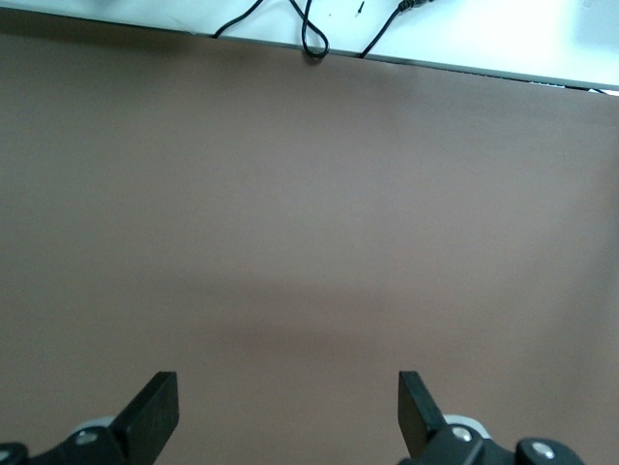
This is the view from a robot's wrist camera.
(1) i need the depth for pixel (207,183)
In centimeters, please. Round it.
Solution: Around 56 centimeters
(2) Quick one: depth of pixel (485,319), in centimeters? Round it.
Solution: Around 57 centimeters
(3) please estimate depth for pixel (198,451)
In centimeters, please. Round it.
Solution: Around 57 centimeters
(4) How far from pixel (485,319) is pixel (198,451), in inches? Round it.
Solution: Around 19 inches
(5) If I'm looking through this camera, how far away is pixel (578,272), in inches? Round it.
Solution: Around 23 inches
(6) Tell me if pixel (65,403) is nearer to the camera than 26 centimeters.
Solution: No
